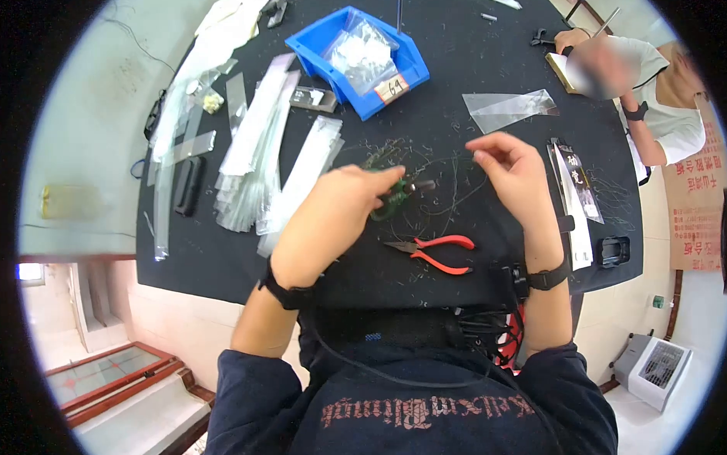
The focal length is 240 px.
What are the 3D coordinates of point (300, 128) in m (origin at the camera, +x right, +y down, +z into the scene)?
(-0.096, -0.148, 0.325)

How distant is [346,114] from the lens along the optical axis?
12.64 inches

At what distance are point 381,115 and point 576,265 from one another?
38.0 cm

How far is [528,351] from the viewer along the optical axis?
25.7 cm

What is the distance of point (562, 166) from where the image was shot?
10.48 inches

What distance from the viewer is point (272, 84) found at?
0.332 m

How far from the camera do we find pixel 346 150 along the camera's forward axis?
1.033ft

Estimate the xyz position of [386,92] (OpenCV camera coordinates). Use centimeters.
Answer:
(2.7, -18.0, 27.8)

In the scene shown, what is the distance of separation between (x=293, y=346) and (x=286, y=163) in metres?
0.392

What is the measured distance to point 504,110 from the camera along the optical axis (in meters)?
0.295

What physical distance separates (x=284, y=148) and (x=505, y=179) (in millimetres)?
299

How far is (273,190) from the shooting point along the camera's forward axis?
0.317 metres

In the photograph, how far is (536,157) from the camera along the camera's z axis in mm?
208

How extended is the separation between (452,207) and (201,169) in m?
0.413

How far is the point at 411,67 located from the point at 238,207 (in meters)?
0.313

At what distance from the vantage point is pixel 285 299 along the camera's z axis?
218 millimetres

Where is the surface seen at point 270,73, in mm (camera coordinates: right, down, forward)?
(-174, -283, 342)

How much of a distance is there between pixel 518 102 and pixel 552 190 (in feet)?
0.524
